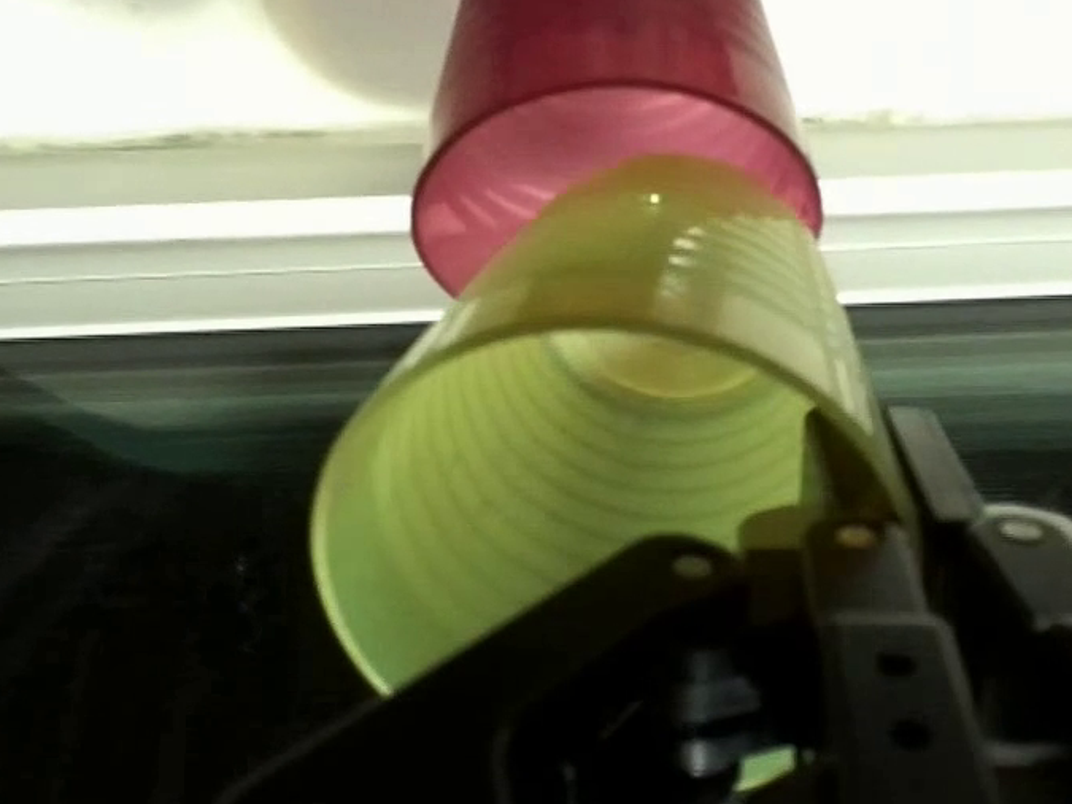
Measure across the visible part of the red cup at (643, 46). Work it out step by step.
Physical span ≈ 6.1 cm
Endpoints: (440, 82), (765, 26)
Span in pixels = sqrt((765 - 440)^2 + (82 - 26)^2) = 330 px
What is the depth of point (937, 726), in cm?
8.9
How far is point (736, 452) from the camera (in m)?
0.21
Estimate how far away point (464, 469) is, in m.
0.18
